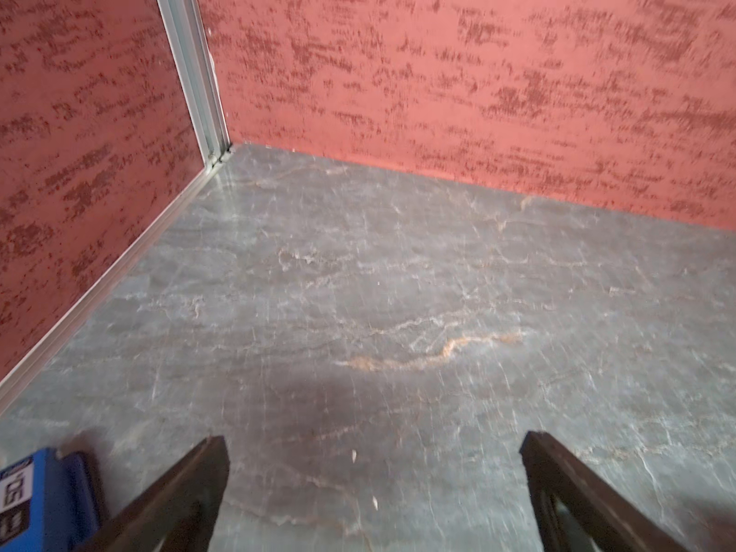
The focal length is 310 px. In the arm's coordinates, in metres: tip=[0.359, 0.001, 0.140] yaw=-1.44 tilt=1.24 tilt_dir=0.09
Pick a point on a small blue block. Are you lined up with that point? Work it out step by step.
Small blue block: pixel (34, 497)
Where the gripper would land if it went straight down: (350, 521)
Offset right in the picture ≈ -0.156 m
Offset up in the picture ≈ 0.001 m
Picture right, in the arm's axes = (cos(yaw), sin(yaw)) = (cos(-1.44), sin(-1.44)) = (0.130, -0.991)
Picture up, in the arm's axes = (-sin(yaw), cos(yaw)) = (0.991, 0.130)
Move = offset right × picture right + offset up × picture up = -0.156 × (0.130, -0.991) + 0.001 × (0.991, 0.130) = (-0.019, 0.155) m
New position = tip + move = (0.359, 0.001) + (-0.019, 0.155) = (0.340, 0.156) m
Length of the move = √((-0.019)² + 0.155²) = 0.156 m
Lined up (within 0.02 m)? 0.156 ≥ 0.02, so no
